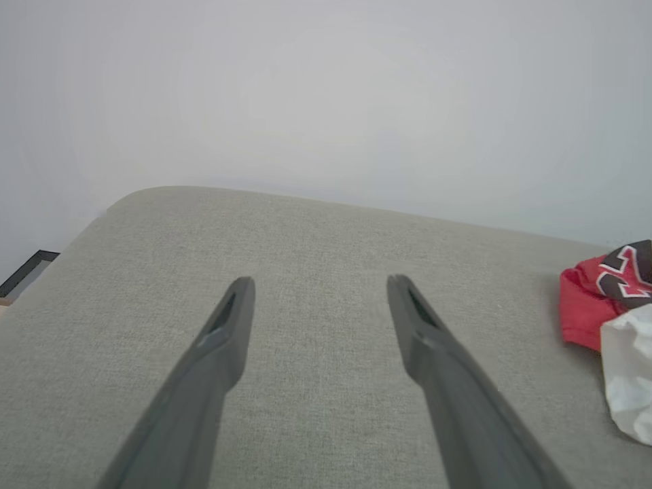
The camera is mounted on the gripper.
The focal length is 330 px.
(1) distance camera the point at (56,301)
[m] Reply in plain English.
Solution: The scene depth at the point at (56,301) is 0.288 m.
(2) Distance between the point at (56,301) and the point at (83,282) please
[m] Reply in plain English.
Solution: Straight-line distance, the point at (56,301) to the point at (83,282): 0.027 m.
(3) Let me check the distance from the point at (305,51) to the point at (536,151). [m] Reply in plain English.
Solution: The direct distance between the point at (305,51) and the point at (536,151) works out to 0.425 m.
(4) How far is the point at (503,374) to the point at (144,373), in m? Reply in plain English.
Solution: The point at (503,374) and the point at (144,373) sit about 0.278 m from each other.
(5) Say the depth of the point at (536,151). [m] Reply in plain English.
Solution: The range from the camera to the point at (536,151) is 0.572 m.
